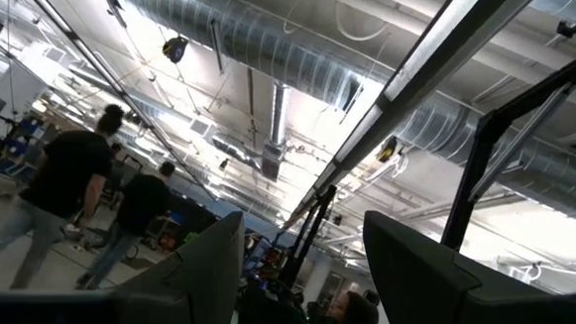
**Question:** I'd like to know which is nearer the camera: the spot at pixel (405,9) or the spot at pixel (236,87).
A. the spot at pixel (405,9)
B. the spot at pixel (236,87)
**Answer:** A

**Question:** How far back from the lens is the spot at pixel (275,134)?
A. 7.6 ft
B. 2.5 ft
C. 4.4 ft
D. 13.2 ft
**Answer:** D

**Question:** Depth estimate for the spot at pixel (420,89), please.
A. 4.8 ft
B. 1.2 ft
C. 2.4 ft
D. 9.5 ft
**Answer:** A

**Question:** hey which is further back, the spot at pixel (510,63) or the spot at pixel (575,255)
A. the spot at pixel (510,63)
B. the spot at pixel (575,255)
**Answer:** B

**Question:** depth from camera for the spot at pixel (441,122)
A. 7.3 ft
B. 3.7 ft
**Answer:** A

